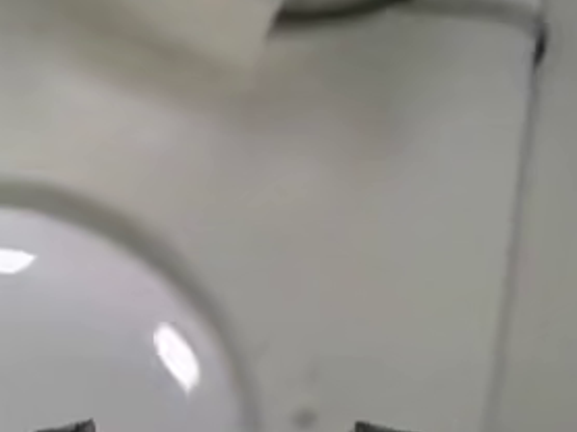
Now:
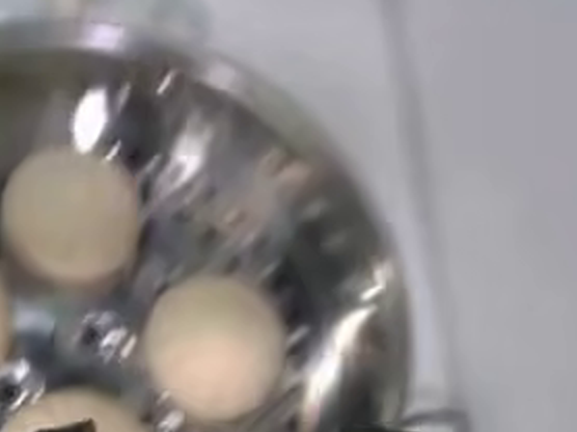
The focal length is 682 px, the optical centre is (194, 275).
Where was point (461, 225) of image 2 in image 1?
out of view
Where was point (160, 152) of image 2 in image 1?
out of view
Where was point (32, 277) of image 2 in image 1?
out of view
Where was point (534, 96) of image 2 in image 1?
out of view
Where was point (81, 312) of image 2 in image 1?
out of view
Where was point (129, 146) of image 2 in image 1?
out of view
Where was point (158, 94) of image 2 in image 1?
out of view
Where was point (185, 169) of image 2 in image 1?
out of view
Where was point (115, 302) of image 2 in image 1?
out of view
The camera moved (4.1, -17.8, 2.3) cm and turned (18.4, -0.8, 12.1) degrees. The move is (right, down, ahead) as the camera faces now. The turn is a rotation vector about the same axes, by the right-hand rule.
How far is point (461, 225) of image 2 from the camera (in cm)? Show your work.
Match in image 1: out of view, so can't triangulate
Estimated depth ≈ 59.8 cm
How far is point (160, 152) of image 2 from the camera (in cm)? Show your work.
Match in image 1: out of view, so can't triangulate
Estimated depth ≈ 42.4 cm
